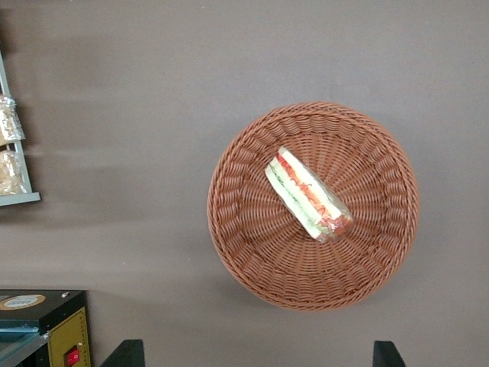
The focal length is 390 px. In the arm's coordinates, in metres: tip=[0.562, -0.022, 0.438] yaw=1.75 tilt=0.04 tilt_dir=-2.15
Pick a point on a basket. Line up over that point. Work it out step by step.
Basket: pixel (295, 272)
Where the gripper would land: (289, 218)
Offset right in the image ~ 0.008 m
Offset up in the image ~ -0.083 m
Image right, in the arm's axes = (cos(yaw), sin(yaw)) = (cos(1.75), sin(1.75)) = (-0.178, 0.984)
Image up, in the arm's axes = (-sin(yaw), cos(yaw)) = (-0.984, -0.178)
Move = offset right * image right + offset up * image up = 0.008 * (-0.178, 0.984) + (-0.083) * (-0.984, -0.178) = (0.080, 0.023) m
Goal = tip + move = (0.562, -0.022) + (0.080, 0.023) = (0.642, 0.001) m
Distance to move = sqrt(0.080**2 + 0.023**2) = 0.083 m
Lined up before the move (within 0.02 m)? 0.083 >= 0.02, so no
